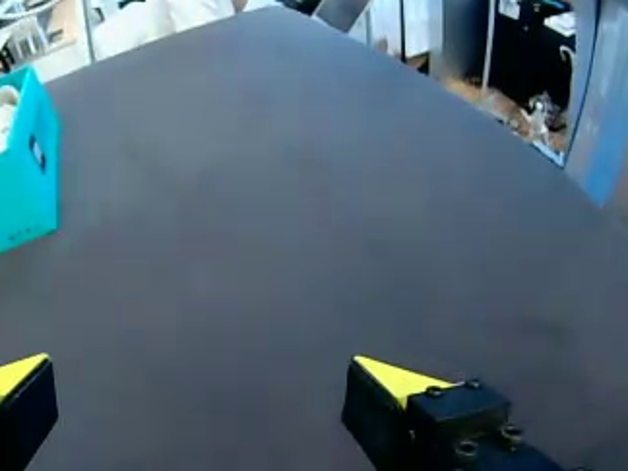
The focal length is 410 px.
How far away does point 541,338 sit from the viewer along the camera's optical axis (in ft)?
1.12

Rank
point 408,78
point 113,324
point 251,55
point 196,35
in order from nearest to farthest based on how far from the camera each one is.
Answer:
point 113,324, point 408,78, point 251,55, point 196,35

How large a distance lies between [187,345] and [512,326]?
1.008 feet

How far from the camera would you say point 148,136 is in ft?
1.98

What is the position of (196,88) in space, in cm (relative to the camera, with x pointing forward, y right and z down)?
(70.8, -21.1, -27.6)

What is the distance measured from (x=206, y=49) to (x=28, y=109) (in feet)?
1.55

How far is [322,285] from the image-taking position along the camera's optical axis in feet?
1.31

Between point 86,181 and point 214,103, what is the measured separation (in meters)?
0.26

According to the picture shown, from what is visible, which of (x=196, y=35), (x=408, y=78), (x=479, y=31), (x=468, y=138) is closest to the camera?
(x=468, y=138)

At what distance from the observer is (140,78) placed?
77.6 cm

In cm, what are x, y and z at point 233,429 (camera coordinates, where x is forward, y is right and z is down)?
(30.2, -5.7, 15.8)

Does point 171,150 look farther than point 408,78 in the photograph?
No

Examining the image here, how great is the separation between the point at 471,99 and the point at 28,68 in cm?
206.0

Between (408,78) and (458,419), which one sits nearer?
(458,419)

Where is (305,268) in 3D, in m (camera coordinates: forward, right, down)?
(0.414, -0.008, 0.033)

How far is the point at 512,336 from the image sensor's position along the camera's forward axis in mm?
347

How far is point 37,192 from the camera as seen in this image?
43.0cm

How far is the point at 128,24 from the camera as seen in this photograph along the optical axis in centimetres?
116.3

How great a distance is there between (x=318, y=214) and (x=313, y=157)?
0.11 m

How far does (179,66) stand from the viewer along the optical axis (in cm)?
79.5

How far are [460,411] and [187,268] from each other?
0.38 meters

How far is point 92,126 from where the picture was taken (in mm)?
651
